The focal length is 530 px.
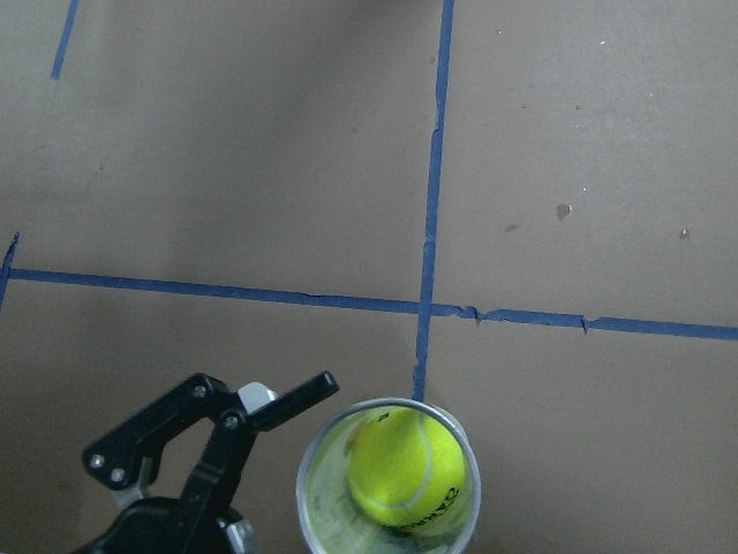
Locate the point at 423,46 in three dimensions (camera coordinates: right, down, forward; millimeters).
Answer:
(50, -214, 499)

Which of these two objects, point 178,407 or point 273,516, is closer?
point 178,407

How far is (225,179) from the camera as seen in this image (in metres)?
0.498

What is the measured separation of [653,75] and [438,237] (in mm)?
233

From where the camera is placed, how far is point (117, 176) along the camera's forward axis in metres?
0.515

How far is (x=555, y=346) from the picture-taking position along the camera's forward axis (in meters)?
0.424

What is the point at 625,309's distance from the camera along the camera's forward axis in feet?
1.388

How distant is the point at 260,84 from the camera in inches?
20.26

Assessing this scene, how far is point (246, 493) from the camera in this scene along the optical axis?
0.433m

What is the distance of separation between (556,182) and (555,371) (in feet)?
0.517

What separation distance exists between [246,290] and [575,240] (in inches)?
11.21

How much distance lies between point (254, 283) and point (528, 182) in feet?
0.832

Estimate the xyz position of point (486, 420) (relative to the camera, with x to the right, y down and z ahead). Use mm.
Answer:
(91, 114, 420)

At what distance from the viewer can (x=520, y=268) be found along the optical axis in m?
0.442

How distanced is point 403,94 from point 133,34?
0.961 feet

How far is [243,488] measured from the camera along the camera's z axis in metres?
0.434

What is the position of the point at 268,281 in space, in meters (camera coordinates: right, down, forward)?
(-0.090, 0.005, 0.470)

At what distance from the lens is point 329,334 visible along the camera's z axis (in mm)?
452

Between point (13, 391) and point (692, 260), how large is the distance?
594 millimetres

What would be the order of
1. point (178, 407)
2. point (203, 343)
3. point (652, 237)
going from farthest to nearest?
point (203, 343)
point (652, 237)
point (178, 407)

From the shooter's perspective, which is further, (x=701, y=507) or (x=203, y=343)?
(x=203, y=343)

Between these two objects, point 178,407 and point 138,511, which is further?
point 178,407

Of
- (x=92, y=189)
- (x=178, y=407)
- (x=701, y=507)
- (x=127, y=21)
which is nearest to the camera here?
(x=178, y=407)
